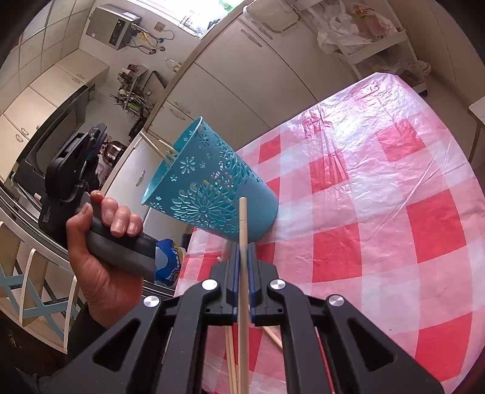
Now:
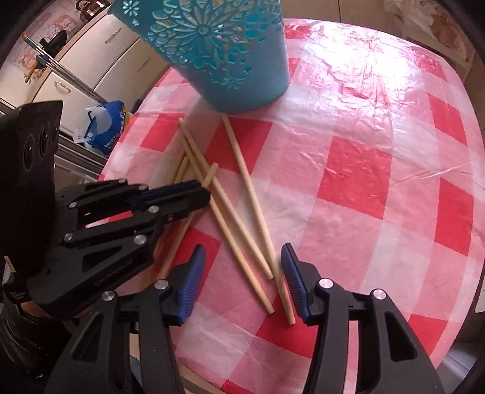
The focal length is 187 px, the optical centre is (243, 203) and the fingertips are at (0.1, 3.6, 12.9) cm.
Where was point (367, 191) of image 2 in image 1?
[345, 261]
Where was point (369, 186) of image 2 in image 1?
[346, 257]
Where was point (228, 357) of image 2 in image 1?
out of view
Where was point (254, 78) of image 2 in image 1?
[249, 220]
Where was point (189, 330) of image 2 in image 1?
[251, 393]
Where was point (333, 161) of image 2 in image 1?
[317, 252]
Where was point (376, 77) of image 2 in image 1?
[333, 157]
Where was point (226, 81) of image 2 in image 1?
[233, 229]
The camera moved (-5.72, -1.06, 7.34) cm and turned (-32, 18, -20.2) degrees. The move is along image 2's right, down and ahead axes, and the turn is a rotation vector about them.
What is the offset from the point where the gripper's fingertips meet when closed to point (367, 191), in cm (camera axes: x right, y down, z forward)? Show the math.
In image 1: (345, 261)
Lens distortion: too large to triangulate
Estimated depth ≈ 11.7 cm
Right of the camera ≈ 9.2 cm
Down from the camera ≈ -0.9 cm
From the fingertips = (right, down, depth) − fingertips = (9.2, -0.9, 11.7) − (0.1, 3.6, 12.9) = (9.1, -4.5, -1.2) cm
Would closing now pinch that exact spot? no
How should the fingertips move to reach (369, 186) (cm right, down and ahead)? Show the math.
In image 1: (346, 257)
Lens distortion: too large to triangulate
Estimated depth ≈ 11.7 cm
Right of the camera ≈ 9.5 cm
Down from the camera ≈ -1.3 cm
From the fingertips = (right, down, depth) − fingertips = (9.5, -1.3, 11.7) − (0.1, 3.6, 12.9) = (9.4, -4.9, -1.2) cm
Would closing now pinch that exact spot? no
